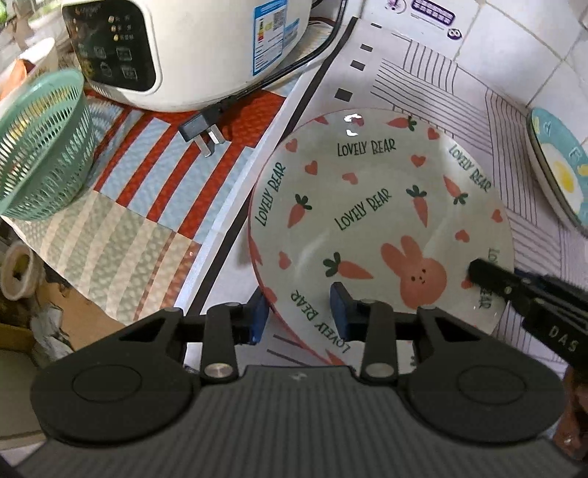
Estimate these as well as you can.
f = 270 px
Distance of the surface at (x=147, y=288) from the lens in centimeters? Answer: Around 15cm
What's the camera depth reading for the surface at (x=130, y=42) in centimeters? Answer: Around 12cm
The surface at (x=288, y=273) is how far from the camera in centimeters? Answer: Around 15cm
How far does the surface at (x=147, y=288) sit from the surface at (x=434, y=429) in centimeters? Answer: Around 17cm
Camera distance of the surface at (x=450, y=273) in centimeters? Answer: Around 17cm
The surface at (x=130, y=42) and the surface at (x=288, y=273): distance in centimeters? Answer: Around 18cm
